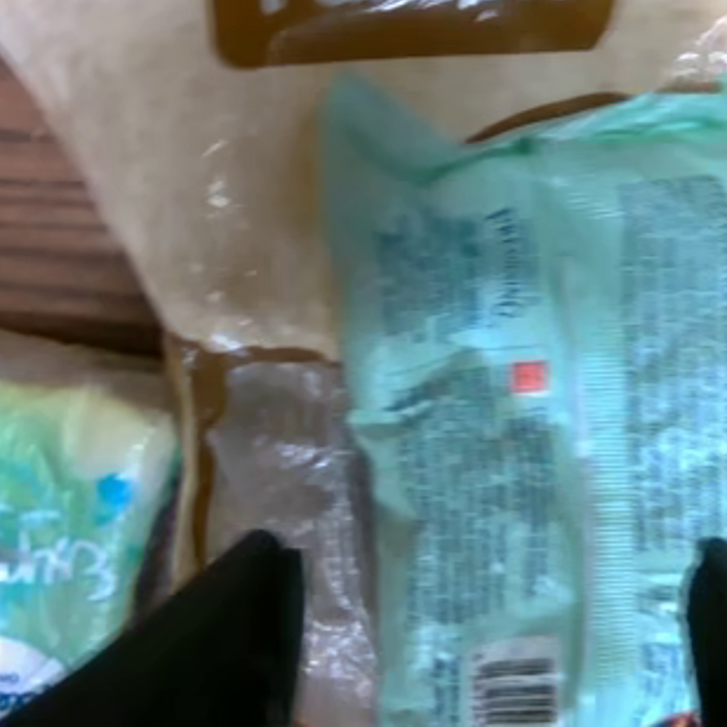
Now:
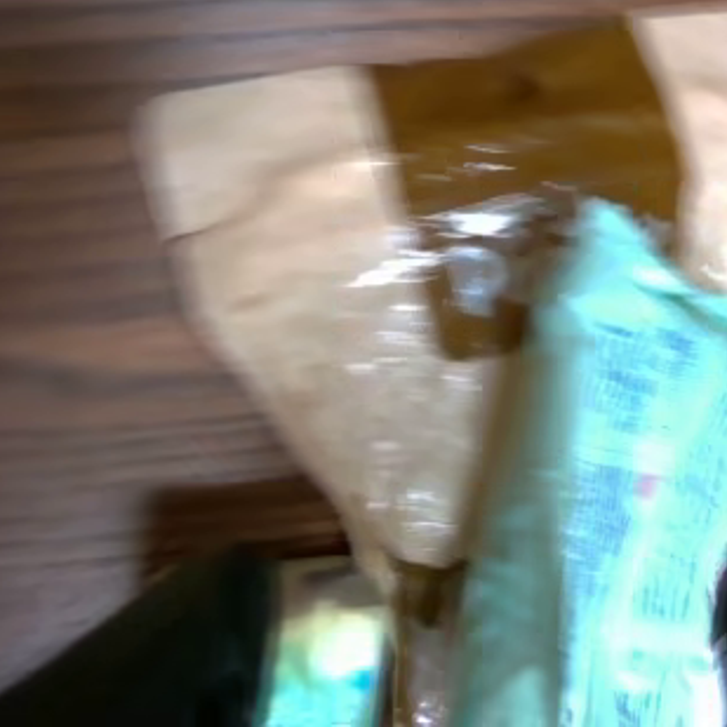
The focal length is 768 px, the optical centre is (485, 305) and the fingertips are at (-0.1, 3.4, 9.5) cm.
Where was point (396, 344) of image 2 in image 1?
[160, 39]
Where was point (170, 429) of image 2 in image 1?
out of view
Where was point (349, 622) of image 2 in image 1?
[118, 418]
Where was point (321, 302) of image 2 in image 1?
out of view
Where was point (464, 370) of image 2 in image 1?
[243, 77]
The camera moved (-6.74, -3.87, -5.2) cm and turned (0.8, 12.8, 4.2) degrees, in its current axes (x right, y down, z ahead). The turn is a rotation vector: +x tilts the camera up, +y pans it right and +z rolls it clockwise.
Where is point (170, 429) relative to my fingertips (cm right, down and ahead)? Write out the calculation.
Match in image 1: out of view, so can't triangulate
Depth by eye ≈ 16.5 cm
Right of the camera = (x − centre x) × depth / focal length = (170 − 485) × 16.5 / 768 = -6.8 cm
Down from the camera = (y − centre y) × depth / focal length = (429 − 305) × 16.5 / 768 = 2.7 cm
From the fingertips = (right, down, depth) − fingertips = (-6.8, 2.7, 16.5) − (-0.1, 3.4, 9.5) = (-6.7, -0.7, 7.0) cm
Between the fingers? no
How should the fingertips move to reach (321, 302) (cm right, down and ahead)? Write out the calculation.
Match in image 1: out of view, so can't triangulate
Depth by eye ≈ 15.3 cm
Right of the camera = (x − centre x) × depth / focal length = (321 − 485) × 15.3 / 768 = -3.3 cm
Down from the camera = (y − centre y) × depth / focal length = (302 − 305) × 15.3 / 768 = -0.1 cm
From the fingertips = (right, down, depth) − fingertips = (-3.3, -0.1, 15.3) − (-0.1, 3.4, 9.5) = (-3.2, -3.5, 5.8) cm
Between the fingers? no
